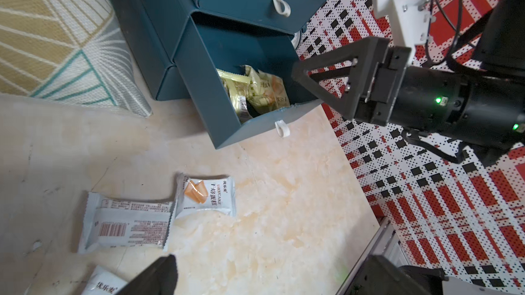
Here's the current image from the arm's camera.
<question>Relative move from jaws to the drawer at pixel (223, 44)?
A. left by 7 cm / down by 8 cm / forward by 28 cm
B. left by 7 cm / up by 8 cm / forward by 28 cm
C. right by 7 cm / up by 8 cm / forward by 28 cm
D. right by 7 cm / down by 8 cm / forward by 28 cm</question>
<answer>B</answer>
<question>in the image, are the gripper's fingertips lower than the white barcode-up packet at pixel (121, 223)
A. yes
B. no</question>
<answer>A</answer>
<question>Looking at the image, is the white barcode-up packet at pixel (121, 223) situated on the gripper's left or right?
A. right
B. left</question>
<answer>B</answer>
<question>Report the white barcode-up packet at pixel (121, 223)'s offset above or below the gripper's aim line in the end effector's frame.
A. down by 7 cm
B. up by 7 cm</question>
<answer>A</answer>
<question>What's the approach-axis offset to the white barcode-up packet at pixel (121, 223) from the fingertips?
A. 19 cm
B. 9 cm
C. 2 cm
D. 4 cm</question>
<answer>B</answer>
